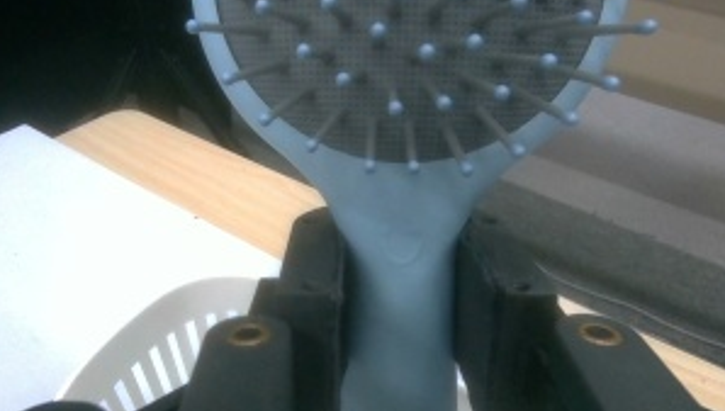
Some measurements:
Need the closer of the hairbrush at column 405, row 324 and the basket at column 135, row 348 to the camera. hairbrush
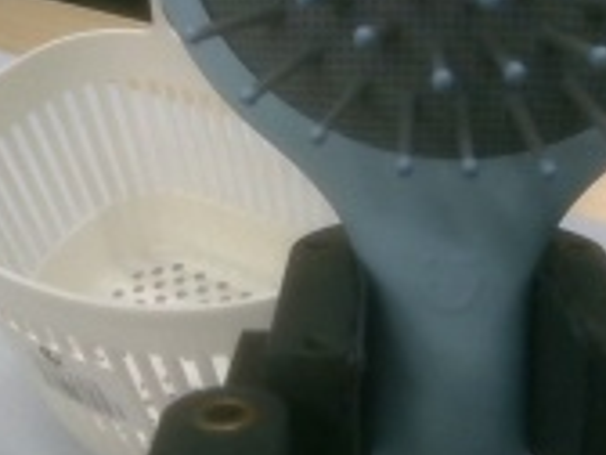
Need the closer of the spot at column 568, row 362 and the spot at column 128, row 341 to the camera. spot at column 568, row 362
